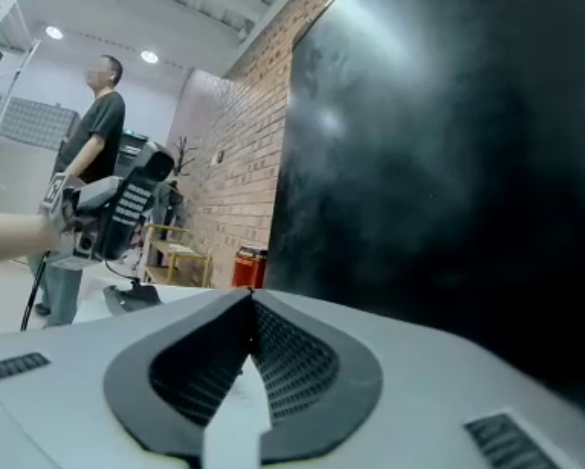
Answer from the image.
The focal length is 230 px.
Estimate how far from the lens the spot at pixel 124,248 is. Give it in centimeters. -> Roughly 30.1 centimeters from the viewpoint.
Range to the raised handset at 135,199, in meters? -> Its depth is about 0.274 meters.
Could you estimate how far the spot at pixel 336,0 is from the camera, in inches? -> Its depth is about 8.4 inches.
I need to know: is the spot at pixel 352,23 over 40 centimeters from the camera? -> no
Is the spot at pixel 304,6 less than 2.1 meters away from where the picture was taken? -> yes
